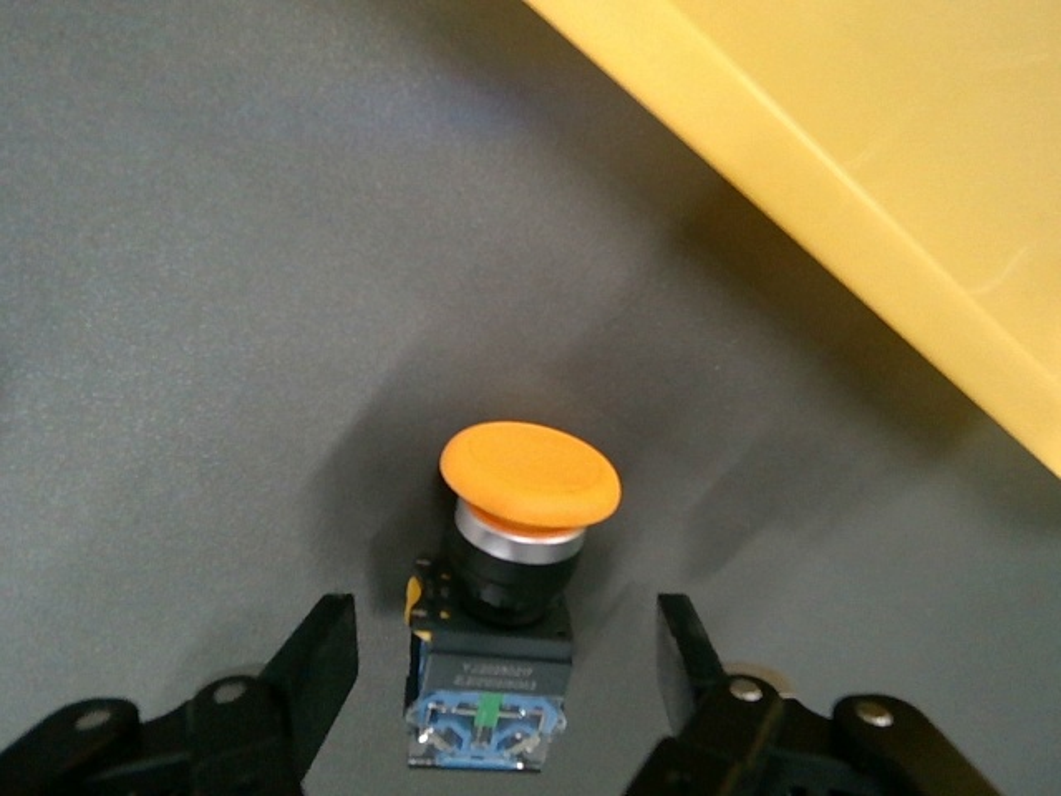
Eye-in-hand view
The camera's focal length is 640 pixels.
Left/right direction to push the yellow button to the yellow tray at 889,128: right.
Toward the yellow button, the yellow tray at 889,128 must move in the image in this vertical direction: down.
